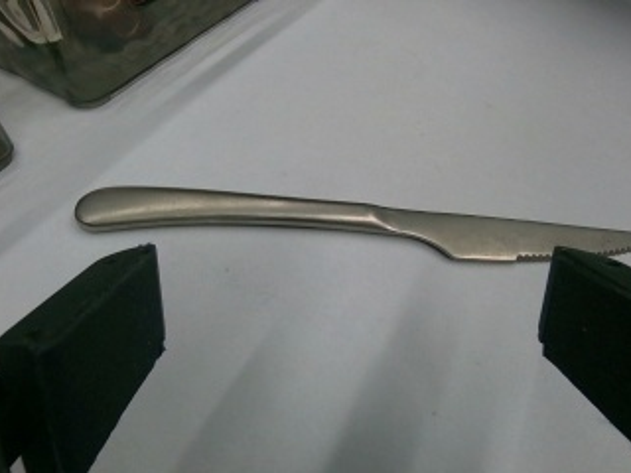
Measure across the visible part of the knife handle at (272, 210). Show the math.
Actual span: about 11.3 cm
Opposite edges: (75, 209), (383, 211)
Apparent span = sqrt((383 - 75)^2 + (211 - 209)^2) = 308 px
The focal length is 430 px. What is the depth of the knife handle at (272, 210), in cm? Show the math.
Distance from the camera = focal length * actual span / apparent span = 430 * 11.3 / 308 = 15.8 cm
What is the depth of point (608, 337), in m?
0.072
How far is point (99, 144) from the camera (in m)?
0.178
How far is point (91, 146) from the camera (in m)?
0.177
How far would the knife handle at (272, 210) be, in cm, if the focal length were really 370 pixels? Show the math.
Distance from the camera = focal length * actual span / apparent span = 370 * 11.3 / 308 = 13.6 cm
